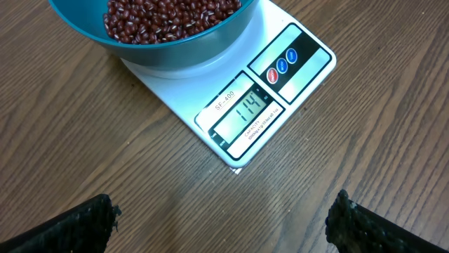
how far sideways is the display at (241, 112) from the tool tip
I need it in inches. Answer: Right: 0.6 in.
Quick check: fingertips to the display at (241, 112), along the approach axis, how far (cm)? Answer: 12.6 cm.
